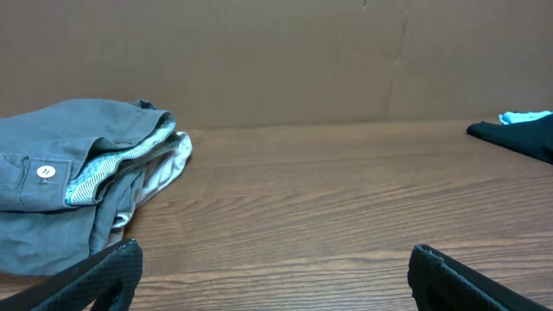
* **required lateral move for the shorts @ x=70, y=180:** left
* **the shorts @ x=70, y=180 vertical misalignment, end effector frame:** 7.6 centimeters down
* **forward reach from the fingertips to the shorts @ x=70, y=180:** 17.3 centimeters
